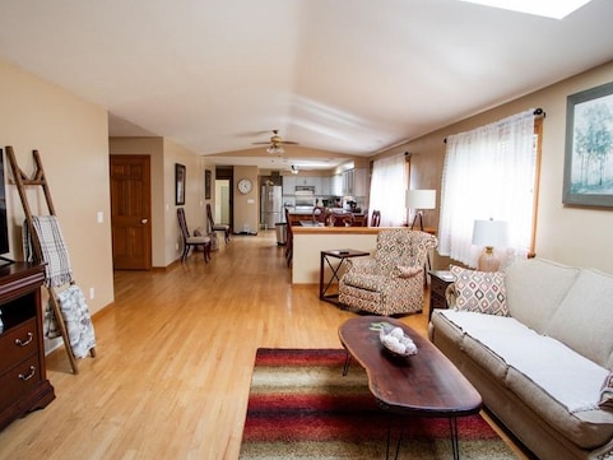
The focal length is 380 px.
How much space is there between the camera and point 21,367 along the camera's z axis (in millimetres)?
2164

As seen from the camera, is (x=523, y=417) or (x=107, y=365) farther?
(x=107, y=365)

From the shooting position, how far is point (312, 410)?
241 centimetres

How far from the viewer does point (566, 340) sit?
8.33 feet

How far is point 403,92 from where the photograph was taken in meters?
4.16

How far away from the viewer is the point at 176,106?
15.6 ft

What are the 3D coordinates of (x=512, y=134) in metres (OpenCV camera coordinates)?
(1.96, -0.91, 3.84)

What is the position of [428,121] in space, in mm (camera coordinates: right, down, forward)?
(1629, -1454, 5336)

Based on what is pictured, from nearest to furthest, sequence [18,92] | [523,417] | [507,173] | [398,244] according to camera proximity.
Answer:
[523,417]
[18,92]
[507,173]
[398,244]

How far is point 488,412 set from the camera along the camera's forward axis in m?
2.55

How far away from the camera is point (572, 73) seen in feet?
10.2

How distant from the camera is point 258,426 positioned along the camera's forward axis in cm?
223

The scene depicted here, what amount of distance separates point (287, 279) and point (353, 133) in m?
2.83

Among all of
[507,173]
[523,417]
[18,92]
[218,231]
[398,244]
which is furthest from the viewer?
[218,231]

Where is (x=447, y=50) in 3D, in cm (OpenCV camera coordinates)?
(104, -134, 299)

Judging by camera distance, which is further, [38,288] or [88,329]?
[88,329]

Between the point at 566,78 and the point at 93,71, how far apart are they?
3.88m

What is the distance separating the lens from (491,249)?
382cm

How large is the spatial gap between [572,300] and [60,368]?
3.79 metres

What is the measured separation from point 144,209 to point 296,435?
554cm

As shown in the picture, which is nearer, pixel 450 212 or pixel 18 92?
pixel 18 92

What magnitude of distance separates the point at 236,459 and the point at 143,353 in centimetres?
166

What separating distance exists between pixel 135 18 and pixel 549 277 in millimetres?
3423
